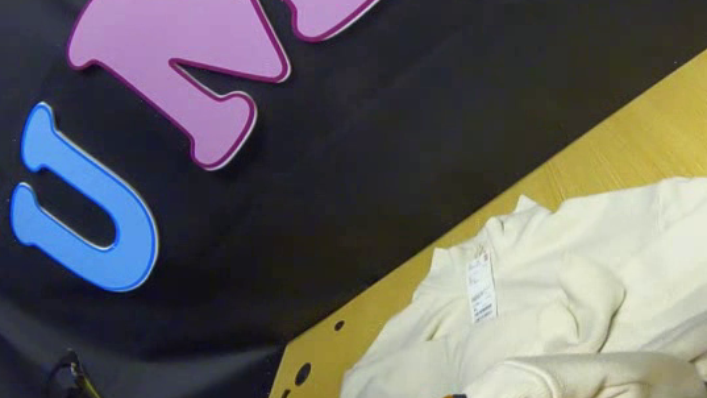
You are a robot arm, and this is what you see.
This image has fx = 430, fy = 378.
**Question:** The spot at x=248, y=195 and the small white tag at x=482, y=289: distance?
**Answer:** About 33.3 centimeters

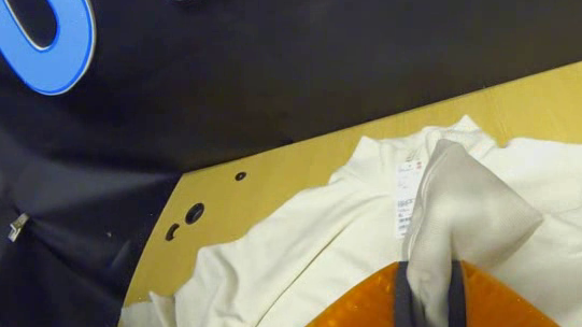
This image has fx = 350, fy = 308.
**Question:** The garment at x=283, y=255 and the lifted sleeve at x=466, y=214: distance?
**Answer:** About 33.3 centimeters

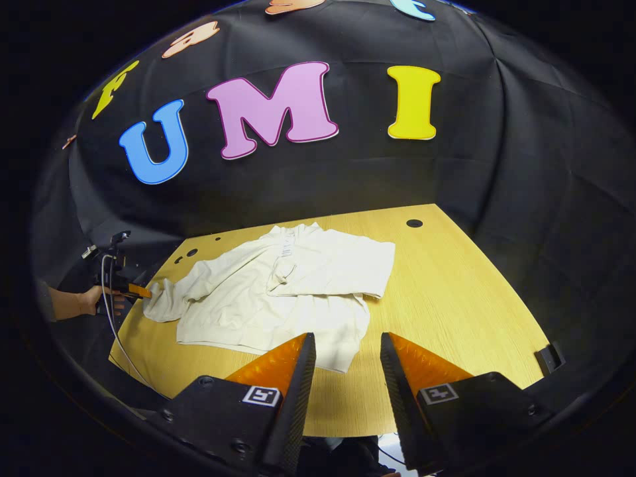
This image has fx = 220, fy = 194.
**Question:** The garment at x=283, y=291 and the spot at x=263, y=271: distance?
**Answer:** About 12.7 centimeters

